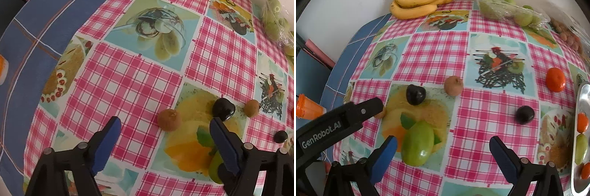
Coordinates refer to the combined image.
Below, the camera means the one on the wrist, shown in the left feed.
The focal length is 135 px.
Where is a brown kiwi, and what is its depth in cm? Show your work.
Location: (169, 120)
Endpoints: (157, 120), (180, 120)
Size in the image = 180 - 157 = 23 px
True size: about 2.4 cm
Distance from the camera = focal length * true size / size in the image = 135 * 2.4 / 23 = 14.1 cm
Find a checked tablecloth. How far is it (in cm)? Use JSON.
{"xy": [122, 84], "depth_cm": 15.5}
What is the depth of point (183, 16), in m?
0.203
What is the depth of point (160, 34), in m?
0.185
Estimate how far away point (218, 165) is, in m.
0.118
